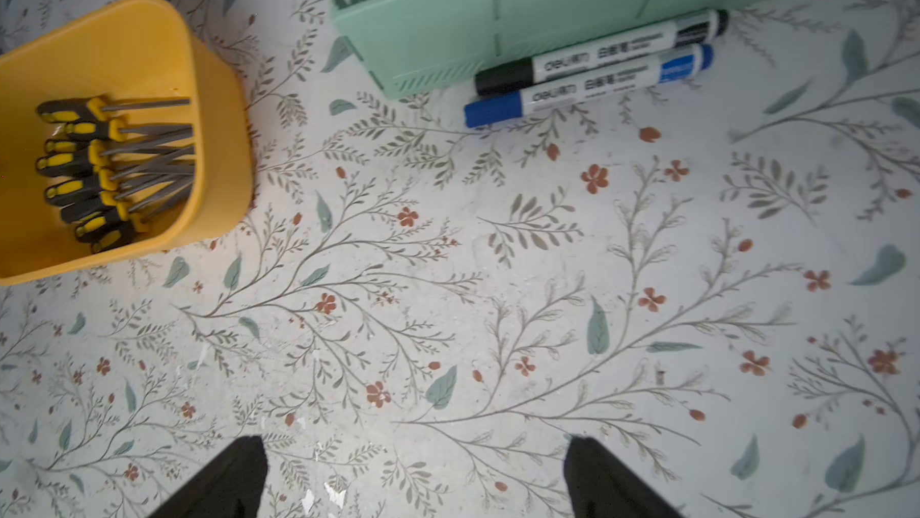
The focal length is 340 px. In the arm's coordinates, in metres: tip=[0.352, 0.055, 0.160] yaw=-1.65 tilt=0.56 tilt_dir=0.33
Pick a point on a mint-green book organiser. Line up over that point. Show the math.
Mint-green book organiser: at (496, 11)
Where the gripper would land: (473, 346)
Error right in the picture ≈ 0.020 m
Error up in the picture ≈ 0.179 m
Picture right, in the arm's axes = (cos(yaw), sin(yaw)) = (cos(-1.65), sin(-1.65)) = (-0.079, -0.997)
Picture up, in the arm's axes = (-sin(yaw), cos(yaw)) = (0.997, -0.079)
Move = error right * picture right + error up * picture up = 0.020 * (-0.079, -0.997) + 0.179 * (0.997, -0.079) = (0.177, -0.034) m
Goal = tip + move = (0.352, 0.055) + (0.177, -0.034) = (0.529, 0.021) m
Distance to move = sqrt(0.177^2 + (-0.034)^2) = 0.180 m
Lined up already (within 0.02 m)? 0.180 >= 0.02, so no
